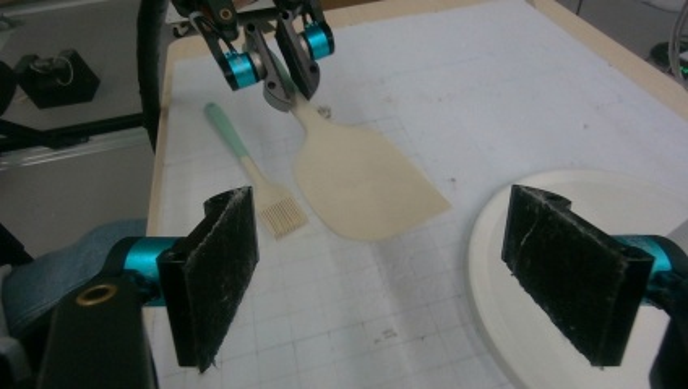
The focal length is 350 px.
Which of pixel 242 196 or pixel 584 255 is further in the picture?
pixel 242 196

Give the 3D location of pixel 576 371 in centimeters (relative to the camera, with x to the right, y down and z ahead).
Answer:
(13.5, 10.4, 20.3)

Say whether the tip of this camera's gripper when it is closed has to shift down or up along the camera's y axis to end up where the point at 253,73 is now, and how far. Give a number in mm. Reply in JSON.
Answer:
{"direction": "up", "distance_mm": 63}

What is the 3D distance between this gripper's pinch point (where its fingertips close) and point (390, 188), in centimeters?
1.5

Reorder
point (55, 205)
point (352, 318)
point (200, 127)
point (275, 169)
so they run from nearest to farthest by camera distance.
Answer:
point (352, 318)
point (275, 169)
point (200, 127)
point (55, 205)

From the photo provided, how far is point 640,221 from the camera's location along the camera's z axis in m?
0.26

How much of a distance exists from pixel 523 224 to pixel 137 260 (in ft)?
0.30

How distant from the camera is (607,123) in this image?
34.4 centimetres

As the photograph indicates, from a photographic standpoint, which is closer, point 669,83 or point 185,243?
point 185,243

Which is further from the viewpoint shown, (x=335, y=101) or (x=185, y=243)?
(x=335, y=101)

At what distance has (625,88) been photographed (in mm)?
377

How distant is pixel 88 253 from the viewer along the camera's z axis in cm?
35.4

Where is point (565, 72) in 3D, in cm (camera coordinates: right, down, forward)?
(25.4, -14.0, 40.1)

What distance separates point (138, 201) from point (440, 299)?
114.6 centimetres

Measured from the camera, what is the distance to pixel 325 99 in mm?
396

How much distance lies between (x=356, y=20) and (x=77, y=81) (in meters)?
1.49

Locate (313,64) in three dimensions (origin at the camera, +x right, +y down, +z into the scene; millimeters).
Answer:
(-15, -63, 171)

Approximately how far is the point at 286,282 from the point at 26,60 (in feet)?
5.91

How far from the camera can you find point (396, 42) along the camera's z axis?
1.514ft

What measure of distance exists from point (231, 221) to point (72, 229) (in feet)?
4.23

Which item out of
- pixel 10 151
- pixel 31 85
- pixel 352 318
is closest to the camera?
pixel 352 318

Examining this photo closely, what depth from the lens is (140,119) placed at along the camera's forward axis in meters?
1.36

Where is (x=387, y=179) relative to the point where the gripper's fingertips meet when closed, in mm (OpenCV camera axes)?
(6, -12, 14)

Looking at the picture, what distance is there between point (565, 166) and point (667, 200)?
0.243 ft

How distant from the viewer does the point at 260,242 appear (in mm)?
285

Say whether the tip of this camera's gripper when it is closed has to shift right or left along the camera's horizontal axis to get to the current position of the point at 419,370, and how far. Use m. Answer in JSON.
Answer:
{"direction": "right", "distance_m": 0.038}

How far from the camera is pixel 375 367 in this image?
0.729ft
